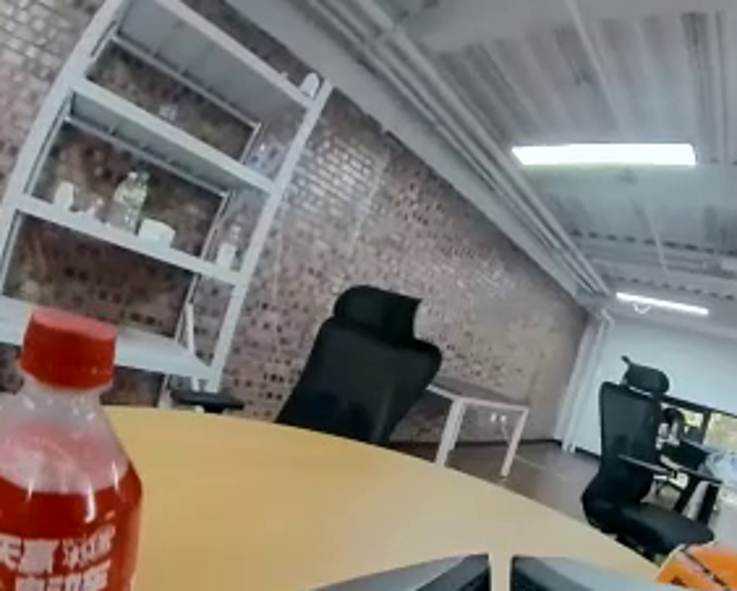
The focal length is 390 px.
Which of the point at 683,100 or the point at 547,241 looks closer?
the point at 683,100

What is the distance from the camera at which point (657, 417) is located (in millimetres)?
1468

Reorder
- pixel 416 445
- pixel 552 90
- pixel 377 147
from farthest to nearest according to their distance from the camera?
pixel 416 445, pixel 377 147, pixel 552 90

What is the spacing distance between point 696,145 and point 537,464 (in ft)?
10.684

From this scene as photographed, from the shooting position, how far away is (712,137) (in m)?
1.782

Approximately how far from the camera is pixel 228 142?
217.5 centimetres

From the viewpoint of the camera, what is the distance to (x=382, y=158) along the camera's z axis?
278.5 cm

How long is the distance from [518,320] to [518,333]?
6.18 inches

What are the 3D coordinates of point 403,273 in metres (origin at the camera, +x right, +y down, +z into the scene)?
(0.261, -0.172, 3.059)

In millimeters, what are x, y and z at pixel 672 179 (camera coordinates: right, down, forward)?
(2060, -918, 2206)

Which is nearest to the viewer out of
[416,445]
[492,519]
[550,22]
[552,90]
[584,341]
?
[492,519]

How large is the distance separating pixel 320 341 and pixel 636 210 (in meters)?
3.077

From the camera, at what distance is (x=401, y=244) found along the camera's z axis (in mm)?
3005

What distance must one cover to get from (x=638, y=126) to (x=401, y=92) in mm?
1617

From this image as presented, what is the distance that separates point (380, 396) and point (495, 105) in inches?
97.00

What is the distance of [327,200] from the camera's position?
8.560 feet

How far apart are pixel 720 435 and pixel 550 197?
3.456 metres

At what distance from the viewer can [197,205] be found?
2.144m

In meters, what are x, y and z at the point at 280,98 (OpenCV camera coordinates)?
(-0.411, -0.851, 1.741)

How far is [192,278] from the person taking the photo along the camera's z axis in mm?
2189

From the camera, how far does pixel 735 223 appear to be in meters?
2.332

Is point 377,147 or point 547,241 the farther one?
point 547,241
